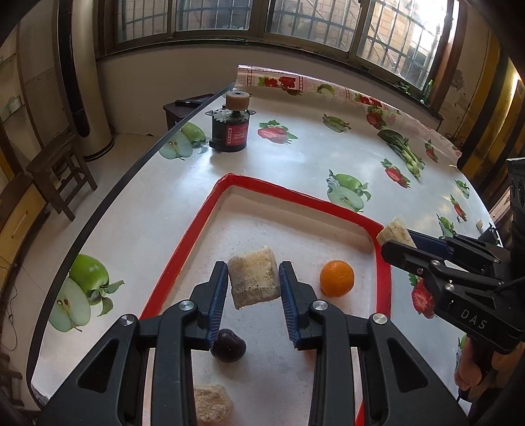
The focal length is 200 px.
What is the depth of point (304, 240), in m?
0.217
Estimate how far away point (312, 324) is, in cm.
7.1
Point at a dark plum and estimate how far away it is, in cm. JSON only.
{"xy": [228, 348], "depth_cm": 12.4}
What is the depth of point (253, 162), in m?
0.297
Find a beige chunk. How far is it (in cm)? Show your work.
Position in the image: (254, 278)
Edge pixels: (231, 283), (277, 270)
Apparent size = sqrt((277 - 231)**2 + (283 - 270)**2) = 48 px
Real size ~ 2.7 cm
Depth = focal length * real size / apparent size = 200 * 2.7 / 48 = 11.2 cm
